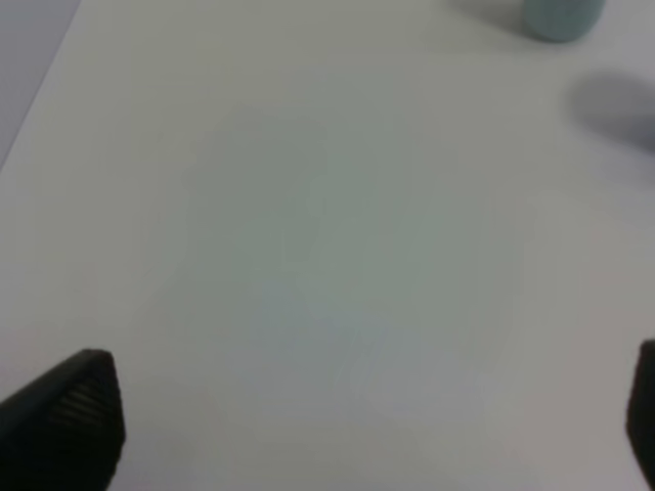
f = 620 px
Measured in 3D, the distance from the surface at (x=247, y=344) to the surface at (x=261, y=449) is 6.2cm.
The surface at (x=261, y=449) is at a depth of 31.8cm.
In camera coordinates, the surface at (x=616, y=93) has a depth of 47.4cm.
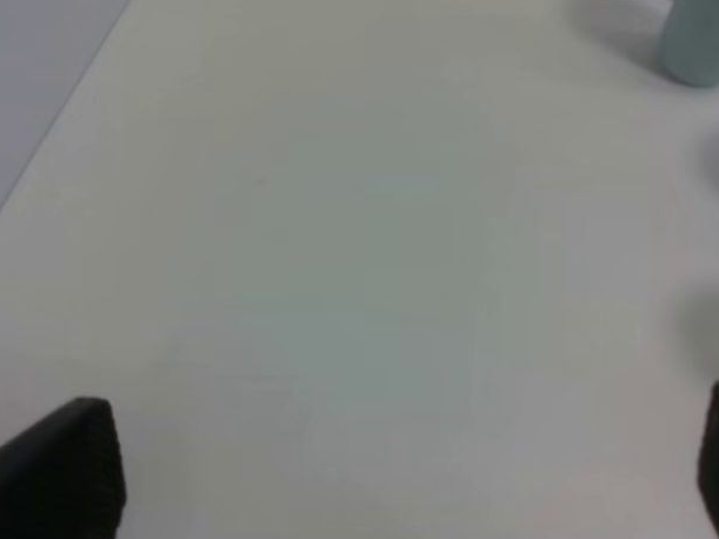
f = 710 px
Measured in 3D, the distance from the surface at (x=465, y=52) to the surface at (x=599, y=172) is 14.8cm.
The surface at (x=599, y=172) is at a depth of 45.8cm.
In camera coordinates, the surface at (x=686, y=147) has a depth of 47.5cm.
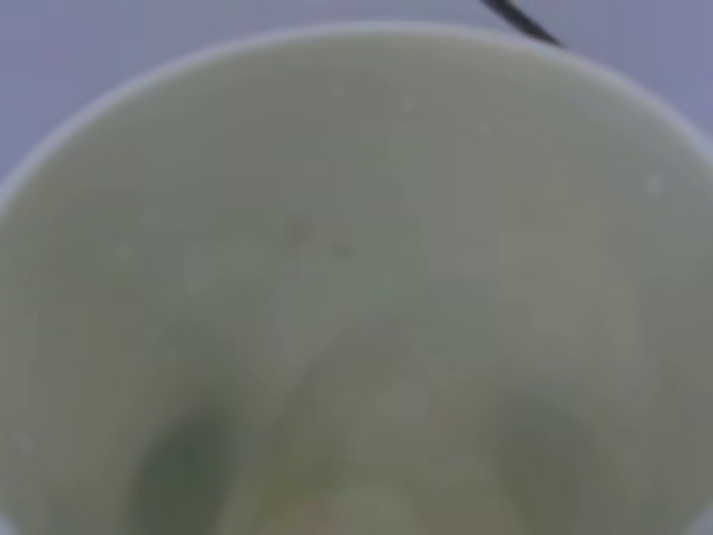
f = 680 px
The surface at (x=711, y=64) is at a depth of 22.7cm.
